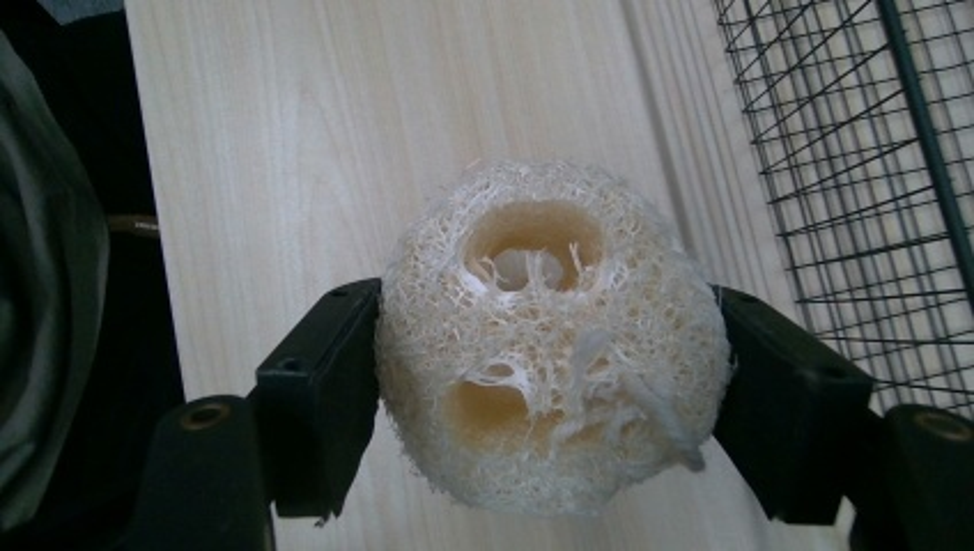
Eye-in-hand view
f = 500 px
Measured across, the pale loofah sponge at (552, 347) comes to 2.1 in.
